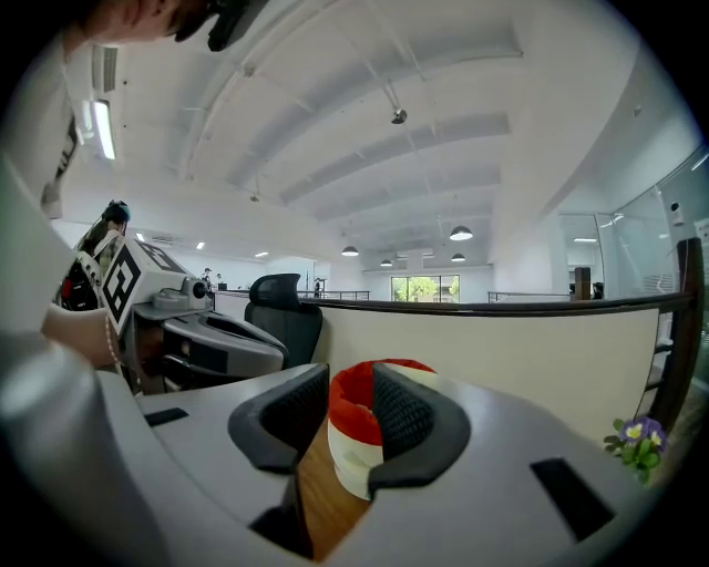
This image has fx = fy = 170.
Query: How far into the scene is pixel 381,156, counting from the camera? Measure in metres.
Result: 2.95
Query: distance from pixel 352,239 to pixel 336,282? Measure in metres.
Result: 1.77
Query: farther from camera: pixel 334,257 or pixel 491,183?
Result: pixel 334,257
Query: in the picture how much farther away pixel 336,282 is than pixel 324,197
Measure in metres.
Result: 1.64
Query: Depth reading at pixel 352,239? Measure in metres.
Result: 6.25
